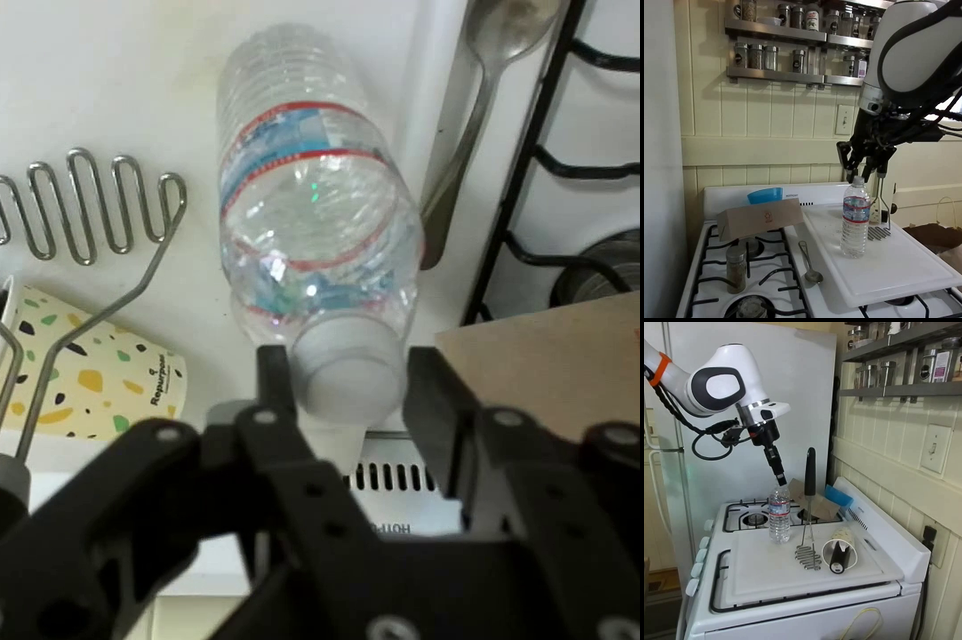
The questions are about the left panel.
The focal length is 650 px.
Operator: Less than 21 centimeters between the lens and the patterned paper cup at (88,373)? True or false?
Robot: False.
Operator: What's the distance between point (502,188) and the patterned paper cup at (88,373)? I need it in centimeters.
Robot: Roughly 26.8 centimeters.
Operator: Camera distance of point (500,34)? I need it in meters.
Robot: Roughly 0.345 meters.
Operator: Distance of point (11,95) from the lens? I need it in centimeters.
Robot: I'd estimate 29.8 centimeters.
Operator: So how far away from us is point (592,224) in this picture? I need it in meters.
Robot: 0.442 meters, roughly.
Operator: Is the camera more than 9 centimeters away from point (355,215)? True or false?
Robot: True.
